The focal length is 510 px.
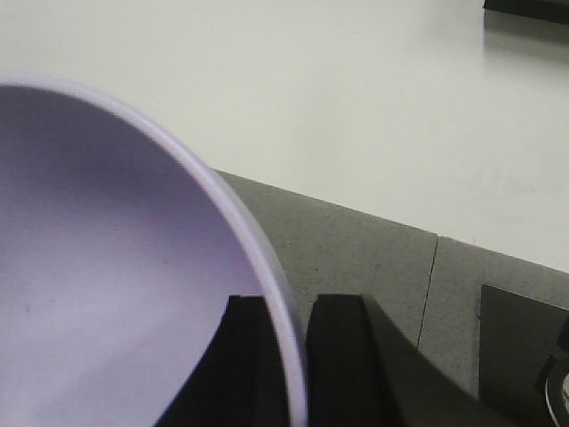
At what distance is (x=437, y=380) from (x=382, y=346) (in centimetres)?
1.3

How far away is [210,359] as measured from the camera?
0.09m

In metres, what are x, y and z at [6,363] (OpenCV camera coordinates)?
(-0.084, 0.046, 0.163)

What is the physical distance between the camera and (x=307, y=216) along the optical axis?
2.386ft

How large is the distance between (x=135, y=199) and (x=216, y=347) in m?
0.07

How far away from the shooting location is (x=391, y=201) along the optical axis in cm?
74.0

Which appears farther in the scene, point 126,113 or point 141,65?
point 141,65

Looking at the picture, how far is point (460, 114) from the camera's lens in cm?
65.5

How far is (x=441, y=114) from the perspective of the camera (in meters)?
0.66

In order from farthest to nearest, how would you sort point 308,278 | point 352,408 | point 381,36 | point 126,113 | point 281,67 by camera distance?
point 281,67 → point 381,36 → point 308,278 → point 126,113 → point 352,408

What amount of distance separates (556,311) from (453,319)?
0.13m

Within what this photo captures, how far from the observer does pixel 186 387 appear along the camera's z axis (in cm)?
8.5

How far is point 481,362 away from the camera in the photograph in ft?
1.65

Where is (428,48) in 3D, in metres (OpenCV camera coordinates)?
(0.181, -0.208, 0.638)

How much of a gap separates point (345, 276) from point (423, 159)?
0.21 meters

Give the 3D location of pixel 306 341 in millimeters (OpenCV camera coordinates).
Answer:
(4, 24, 100)

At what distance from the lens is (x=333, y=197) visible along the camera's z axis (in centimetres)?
77.2

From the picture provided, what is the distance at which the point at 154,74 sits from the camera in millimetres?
795

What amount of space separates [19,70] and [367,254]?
66.7cm

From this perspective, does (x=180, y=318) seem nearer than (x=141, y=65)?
Yes

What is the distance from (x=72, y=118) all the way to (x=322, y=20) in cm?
60.6

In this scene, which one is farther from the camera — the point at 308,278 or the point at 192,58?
the point at 192,58

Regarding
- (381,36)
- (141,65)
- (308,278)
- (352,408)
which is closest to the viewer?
(352,408)
